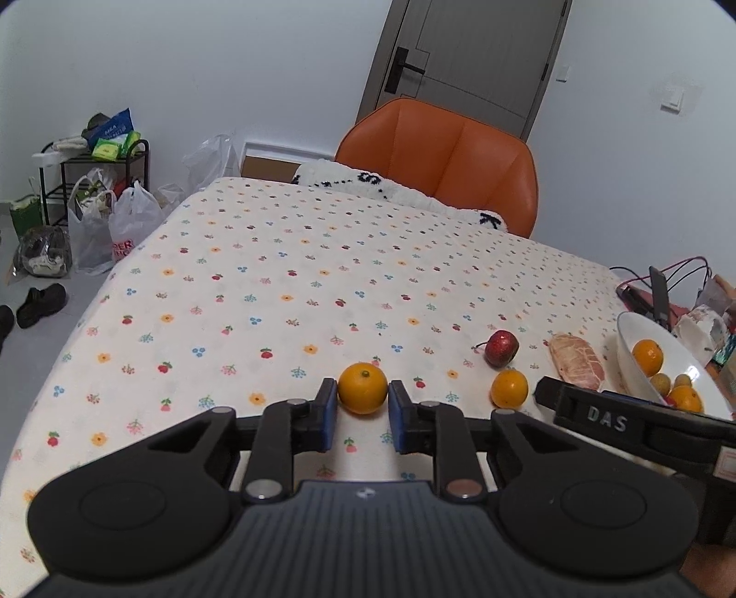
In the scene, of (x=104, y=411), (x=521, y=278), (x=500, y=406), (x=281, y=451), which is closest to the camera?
(x=281, y=451)

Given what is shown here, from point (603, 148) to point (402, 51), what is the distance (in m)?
0.99

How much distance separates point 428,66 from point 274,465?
1734mm

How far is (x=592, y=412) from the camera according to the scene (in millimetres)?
144

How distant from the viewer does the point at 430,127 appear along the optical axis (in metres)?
0.75

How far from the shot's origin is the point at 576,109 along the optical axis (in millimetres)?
1175

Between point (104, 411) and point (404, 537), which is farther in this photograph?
point (104, 411)

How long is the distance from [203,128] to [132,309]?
1598 millimetres

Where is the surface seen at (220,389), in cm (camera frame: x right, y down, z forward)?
(-7.2, 4.1, 15.7)

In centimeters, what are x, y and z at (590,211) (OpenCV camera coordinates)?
(92.4, -39.2, 114.1)

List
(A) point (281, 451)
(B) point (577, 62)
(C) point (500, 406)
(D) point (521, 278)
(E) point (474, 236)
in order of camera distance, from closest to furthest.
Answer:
(A) point (281, 451), (C) point (500, 406), (D) point (521, 278), (E) point (474, 236), (B) point (577, 62)

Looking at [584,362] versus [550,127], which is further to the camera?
[550,127]

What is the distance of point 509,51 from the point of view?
1.25 m

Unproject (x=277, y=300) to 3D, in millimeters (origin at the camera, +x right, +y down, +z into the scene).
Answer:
(-59, -4, 225)

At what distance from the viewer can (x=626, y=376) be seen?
0.757 feet

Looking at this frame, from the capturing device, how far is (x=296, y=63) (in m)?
1.25

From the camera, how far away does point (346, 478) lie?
13.9 centimetres

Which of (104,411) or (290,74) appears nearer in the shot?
(104,411)

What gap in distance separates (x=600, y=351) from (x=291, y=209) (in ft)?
1.19

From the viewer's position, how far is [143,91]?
1.16 metres

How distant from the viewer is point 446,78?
1350 millimetres

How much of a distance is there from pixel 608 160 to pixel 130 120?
219.7 cm

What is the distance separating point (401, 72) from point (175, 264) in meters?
1.56
